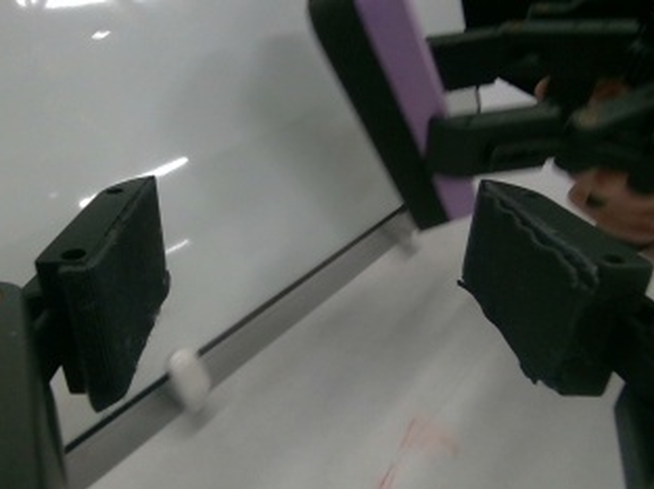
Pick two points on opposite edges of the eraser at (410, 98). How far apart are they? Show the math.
Actual size ≈ 2.7 cm
Edges: (361, 118), (439, 88)
Size in the image = sqrt((439 - 361)^2 + (118 - 88)^2) = 84 px
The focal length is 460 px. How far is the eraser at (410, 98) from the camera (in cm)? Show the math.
Depth = focal length * actual size / size in the image = 460 * 2.7 / 84 = 14.8 cm
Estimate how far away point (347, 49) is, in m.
0.14
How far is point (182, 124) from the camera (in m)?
0.18
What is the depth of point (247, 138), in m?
0.20
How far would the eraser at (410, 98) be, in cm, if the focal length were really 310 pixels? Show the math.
Depth = focal length * actual size / size in the image = 310 * 2.7 / 84 = 10.0 cm
